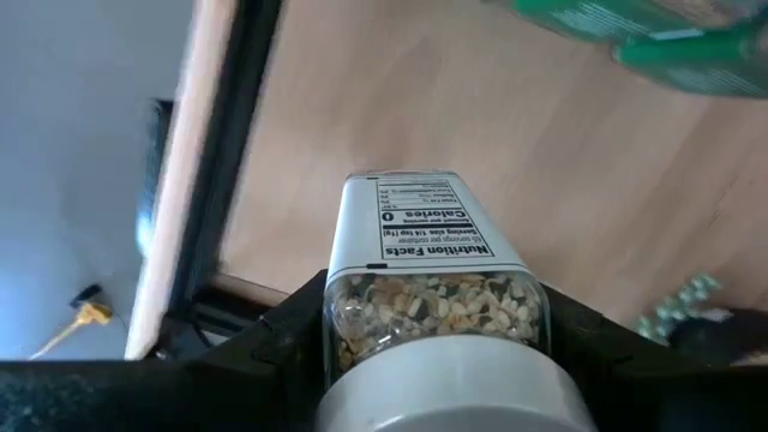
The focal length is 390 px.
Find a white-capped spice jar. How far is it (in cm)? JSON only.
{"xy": [430, 277], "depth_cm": 7.3}
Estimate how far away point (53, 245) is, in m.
1.099
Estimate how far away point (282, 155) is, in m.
0.185
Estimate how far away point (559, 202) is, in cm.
19.5
